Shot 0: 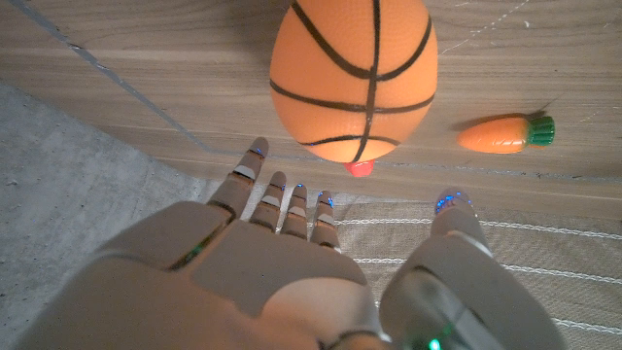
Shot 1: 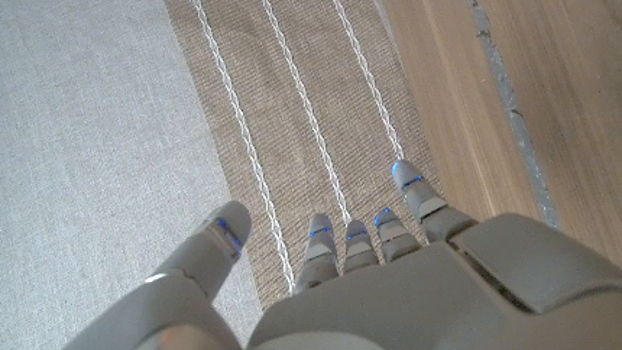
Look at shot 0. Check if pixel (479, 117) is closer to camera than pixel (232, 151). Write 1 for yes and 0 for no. 1
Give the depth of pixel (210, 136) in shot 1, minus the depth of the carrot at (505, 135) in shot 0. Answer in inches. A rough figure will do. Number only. 11
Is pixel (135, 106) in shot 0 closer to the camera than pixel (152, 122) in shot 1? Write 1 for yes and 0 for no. 1
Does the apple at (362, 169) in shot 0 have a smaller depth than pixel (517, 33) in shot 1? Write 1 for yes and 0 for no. 0
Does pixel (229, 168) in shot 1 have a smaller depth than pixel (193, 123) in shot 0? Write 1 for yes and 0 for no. 0
